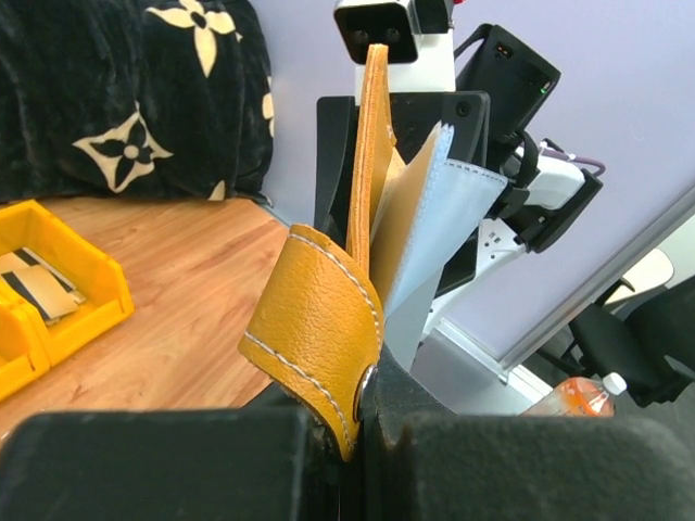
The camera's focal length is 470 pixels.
In terms of distance to the camera, which is greater: pixel 406,127 or pixel 489,61?
A) pixel 489,61
B) pixel 406,127
A) pixel 489,61
In terms of distance to the camera, which is greater: pixel 129,93 or pixel 306,220?
A) pixel 306,220
B) pixel 129,93
A) pixel 306,220
In terms of distance to the camera, which is greater: pixel 433,364 or pixel 102,368?
A) pixel 433,364
B) pixel 102,368
A) pixel 433,364
Range to pixel 495,308?
A) 94 centimetres
B) 66 centimetres
A) 94 centimetres
From pixel 433,364, how far is pixel 495,308?
A) 18 centimetres
B) 13 centimetres
A) 18 centimetres
